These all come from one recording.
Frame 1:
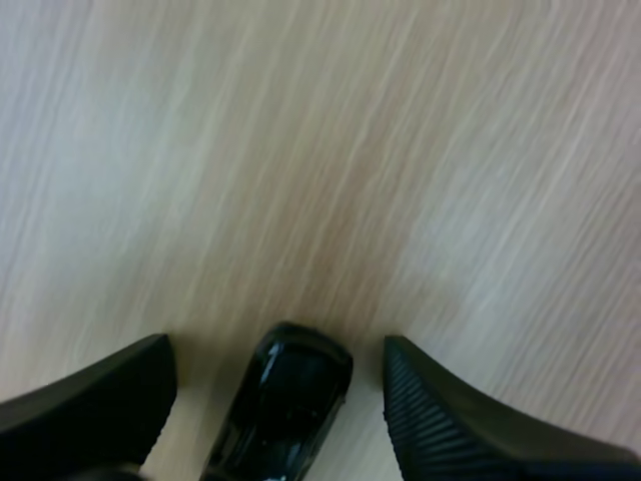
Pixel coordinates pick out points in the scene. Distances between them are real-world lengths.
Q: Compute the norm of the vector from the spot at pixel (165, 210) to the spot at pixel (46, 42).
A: 5.6 cm
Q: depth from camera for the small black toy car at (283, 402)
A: 10.3 cm
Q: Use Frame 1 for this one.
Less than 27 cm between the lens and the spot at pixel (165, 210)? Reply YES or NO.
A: YES
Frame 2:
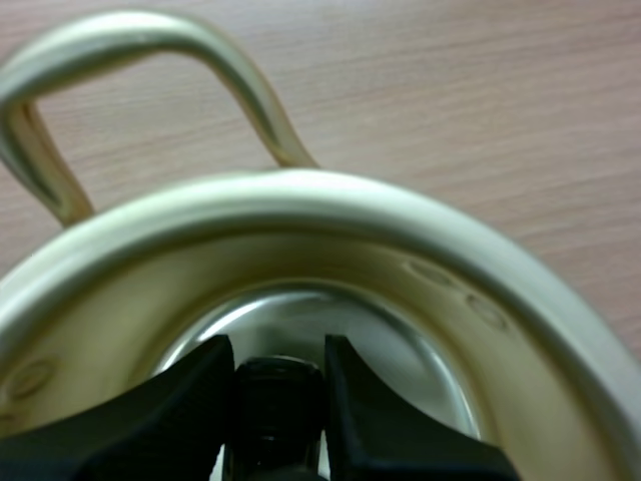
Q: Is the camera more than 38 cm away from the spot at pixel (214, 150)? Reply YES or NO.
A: NO
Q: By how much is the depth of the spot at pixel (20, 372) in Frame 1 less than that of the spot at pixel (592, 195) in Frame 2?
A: 2.0 cm
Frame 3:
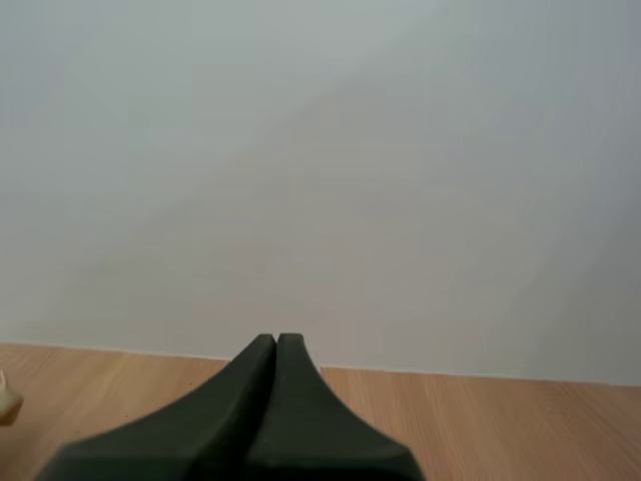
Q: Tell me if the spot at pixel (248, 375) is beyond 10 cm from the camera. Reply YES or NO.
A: NO
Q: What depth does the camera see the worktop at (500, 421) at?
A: 37.8 cm
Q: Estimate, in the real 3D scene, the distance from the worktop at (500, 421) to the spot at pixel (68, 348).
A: 48.6 cm
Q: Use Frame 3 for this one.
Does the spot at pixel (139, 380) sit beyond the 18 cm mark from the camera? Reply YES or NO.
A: YES
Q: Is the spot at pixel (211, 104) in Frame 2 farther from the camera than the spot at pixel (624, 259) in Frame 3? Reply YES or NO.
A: NO
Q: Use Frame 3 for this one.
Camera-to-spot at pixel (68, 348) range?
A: 45.7 cm
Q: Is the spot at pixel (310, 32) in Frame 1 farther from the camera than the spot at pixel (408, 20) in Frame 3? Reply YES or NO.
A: NO
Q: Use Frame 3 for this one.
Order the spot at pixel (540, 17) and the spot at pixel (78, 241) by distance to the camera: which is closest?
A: The spot at pixel (540, 17)
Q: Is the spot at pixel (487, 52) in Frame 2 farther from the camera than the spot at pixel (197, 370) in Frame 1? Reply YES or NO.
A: YES
